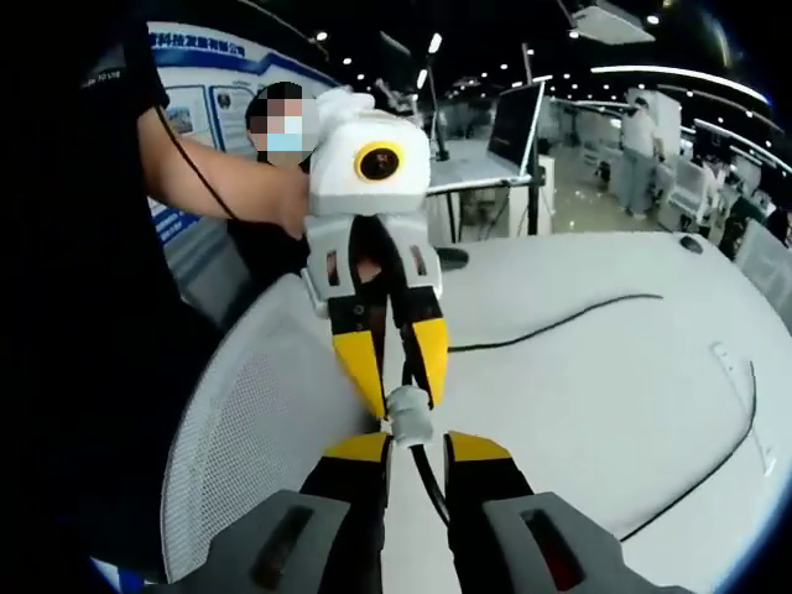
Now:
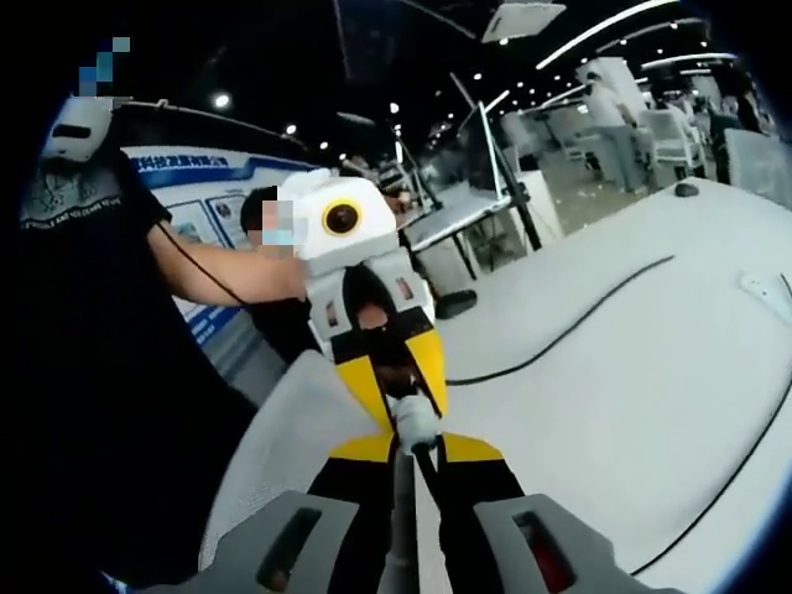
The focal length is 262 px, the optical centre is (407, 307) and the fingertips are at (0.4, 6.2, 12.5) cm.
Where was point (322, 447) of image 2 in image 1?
[288, 386]
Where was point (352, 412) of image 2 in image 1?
[328, 357]
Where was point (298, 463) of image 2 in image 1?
[263, 397]
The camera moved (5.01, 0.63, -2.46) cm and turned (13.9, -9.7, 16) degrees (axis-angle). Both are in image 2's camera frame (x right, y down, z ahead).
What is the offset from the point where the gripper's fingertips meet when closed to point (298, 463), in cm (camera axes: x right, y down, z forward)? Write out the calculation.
In image 1: (263, 397)
Lens distortion: too large to triangulate
Estimated depth: about 24.4 cm
Right of the camera: about -12.6 cm
Down from the camera: about 18.0 cm
Offset = (right, down, depth) - fingertips = (-12.6, 18.0, 24.4) - (0.4, 6.2, 12.5) = (-13.0, 11.8, 11.9) cm
Would closing now pinch that exact spot? no
